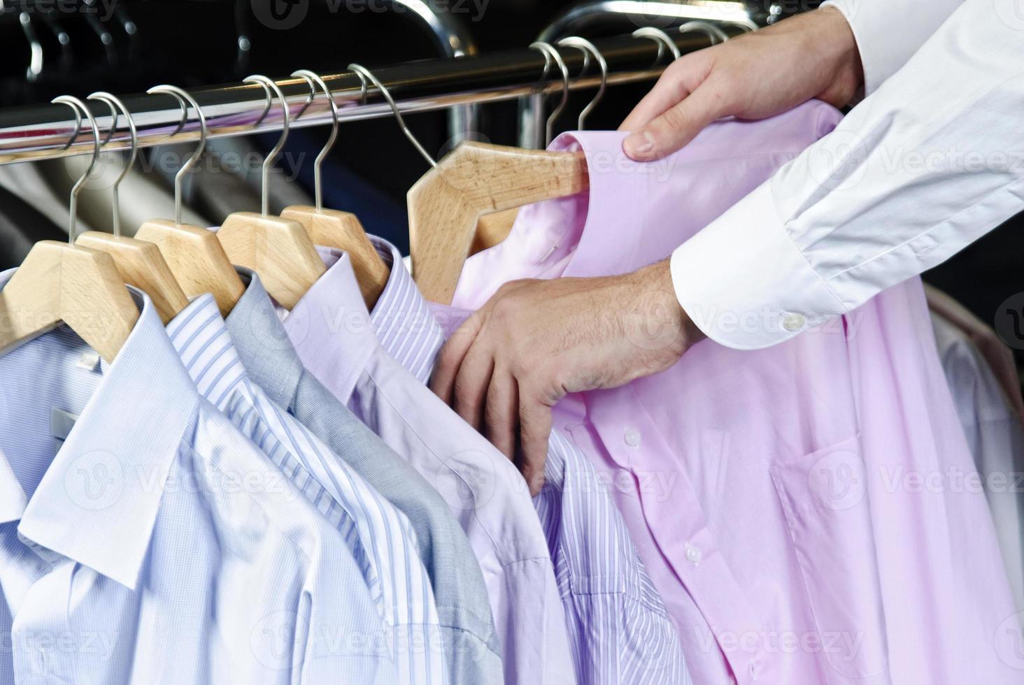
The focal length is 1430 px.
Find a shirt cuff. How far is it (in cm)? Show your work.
Location: (750, 279)
Endpoints: (695, 235), (814, 326)
Span in pixels = √((814 - 695)² + (326 - 235)²) = 150 px
Physical span ≈ 11.7 cm
Distance = focal length · physical span / span in pixels = 1430 · 11.7 / 150 = 111.5 cm
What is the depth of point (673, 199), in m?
1.240
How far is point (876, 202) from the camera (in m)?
1.080
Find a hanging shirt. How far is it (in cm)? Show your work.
Location: (384, 478)
Endpoints: (240, 269), (501, 681)
Span in pixels = √((501 - 240)² + (681 - 269)²) = 488 px
Physical span ≈ 34.2 cm
Distance = focal length · physical span / span in pixels = 1430 · 34.2 / 488 = 100.2 cm
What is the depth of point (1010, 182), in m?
1.069
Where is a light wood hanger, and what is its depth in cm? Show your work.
Location: (473, 198)
Endpoints: (410, 237), (582, 152)
Span in pixels = √((582 - 410)² + (237 - 152)²) = 192 px
Physical span ≈ 15.4 cm
Distance = focal length · physical span / span in pixels = 1430 · 15.4 / 192 = 114.7 cm
